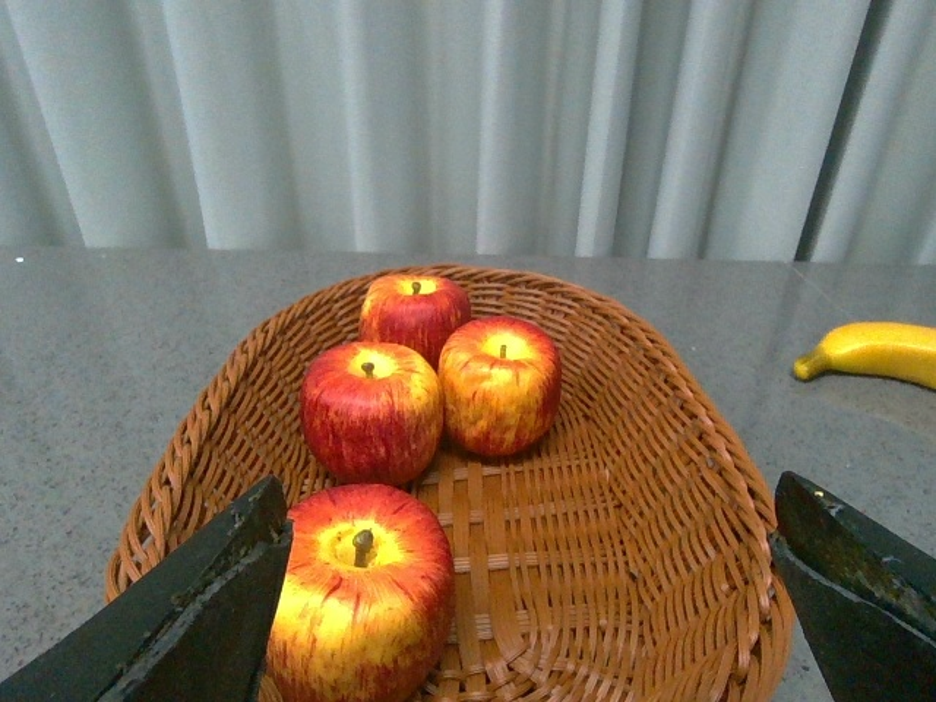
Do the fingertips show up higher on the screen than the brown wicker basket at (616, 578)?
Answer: Yes.
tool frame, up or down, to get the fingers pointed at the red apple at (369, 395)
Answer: Down.
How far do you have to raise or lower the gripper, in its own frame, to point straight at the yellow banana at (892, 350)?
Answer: 13.1 centimeters down.
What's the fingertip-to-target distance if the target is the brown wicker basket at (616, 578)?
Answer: 17.5 centimeters.
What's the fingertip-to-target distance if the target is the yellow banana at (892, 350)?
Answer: 42.8 centimeters.
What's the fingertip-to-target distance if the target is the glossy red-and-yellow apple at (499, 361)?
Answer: 19.2 centimeters.
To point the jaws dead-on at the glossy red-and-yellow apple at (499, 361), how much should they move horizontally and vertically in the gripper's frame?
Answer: 0.8 centimeters right, then 7.8 centimeters down.
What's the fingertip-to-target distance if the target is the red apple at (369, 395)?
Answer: 17.1 centimeters.
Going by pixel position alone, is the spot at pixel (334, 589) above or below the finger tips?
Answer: Below.
